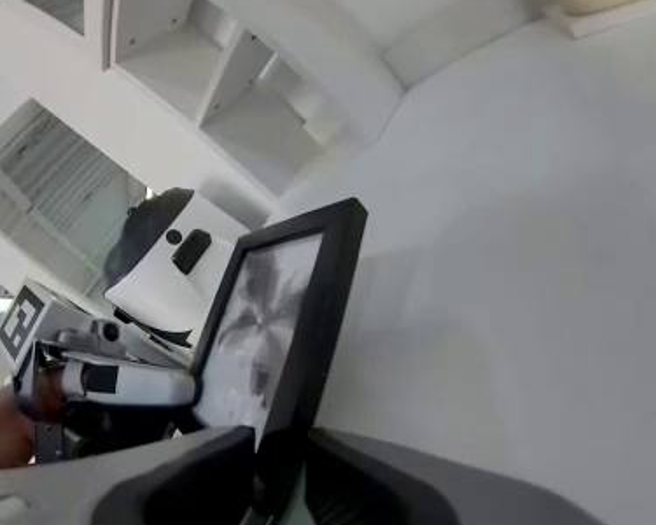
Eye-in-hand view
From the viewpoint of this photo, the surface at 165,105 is 462 millimeters away.
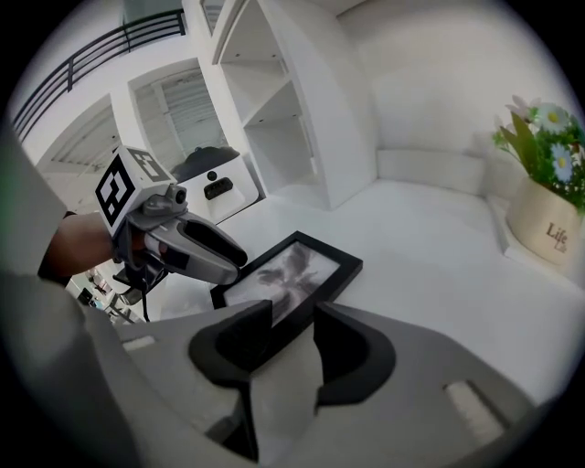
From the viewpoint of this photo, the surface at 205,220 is 184 millimeters away.
